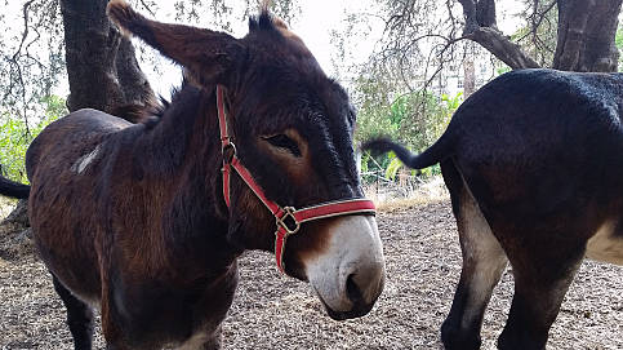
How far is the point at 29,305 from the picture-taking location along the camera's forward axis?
434 cm

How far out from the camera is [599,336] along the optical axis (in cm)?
340

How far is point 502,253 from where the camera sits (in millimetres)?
2604

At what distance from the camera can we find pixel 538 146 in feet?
7.49

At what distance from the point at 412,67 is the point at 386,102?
76 centimetres

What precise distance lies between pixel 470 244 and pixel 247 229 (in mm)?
1625

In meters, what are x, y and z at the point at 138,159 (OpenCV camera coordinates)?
(-0.65, -0.06, 1.81)

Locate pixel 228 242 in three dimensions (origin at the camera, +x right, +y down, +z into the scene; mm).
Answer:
(-261, 211, 1525)

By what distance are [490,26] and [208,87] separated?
7.75 meters

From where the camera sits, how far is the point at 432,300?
4.12 m

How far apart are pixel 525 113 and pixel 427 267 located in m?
2.84

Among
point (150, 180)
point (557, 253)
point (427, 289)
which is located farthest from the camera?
point (427, 289)

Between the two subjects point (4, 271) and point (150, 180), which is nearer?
point (150, 180)

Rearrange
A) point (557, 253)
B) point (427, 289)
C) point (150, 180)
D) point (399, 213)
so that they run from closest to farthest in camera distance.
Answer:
point (150, 180) < point (557, 253) < point (427, 289) < point (399, 213)

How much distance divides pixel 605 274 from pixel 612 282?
0.76 ft

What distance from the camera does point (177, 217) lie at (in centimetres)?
161

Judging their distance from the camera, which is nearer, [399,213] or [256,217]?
[256,217]

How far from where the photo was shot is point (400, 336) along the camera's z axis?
11.4 feet

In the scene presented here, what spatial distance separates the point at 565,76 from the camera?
246 centimetres

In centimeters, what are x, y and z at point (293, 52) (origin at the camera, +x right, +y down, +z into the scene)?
(-6, -37, 149)

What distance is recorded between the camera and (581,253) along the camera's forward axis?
2.26m

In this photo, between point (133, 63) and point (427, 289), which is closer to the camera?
point (427, 289)

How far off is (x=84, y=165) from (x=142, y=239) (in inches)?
27.3
